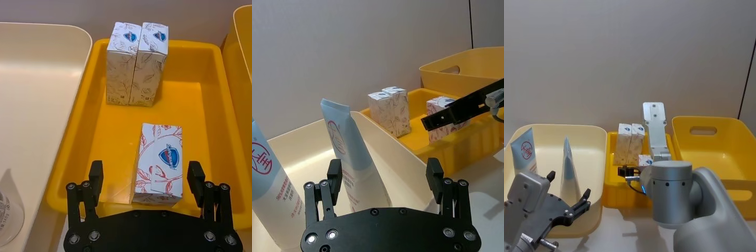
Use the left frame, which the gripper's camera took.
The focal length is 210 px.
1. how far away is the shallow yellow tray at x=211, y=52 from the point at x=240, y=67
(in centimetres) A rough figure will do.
9
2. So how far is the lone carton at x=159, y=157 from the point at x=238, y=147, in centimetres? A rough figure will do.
9
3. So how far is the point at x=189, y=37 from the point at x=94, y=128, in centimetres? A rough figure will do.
20
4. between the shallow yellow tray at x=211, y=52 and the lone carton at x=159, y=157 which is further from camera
shallow yellow tray
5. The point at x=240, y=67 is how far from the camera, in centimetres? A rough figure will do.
21
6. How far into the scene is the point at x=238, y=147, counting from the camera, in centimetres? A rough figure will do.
20
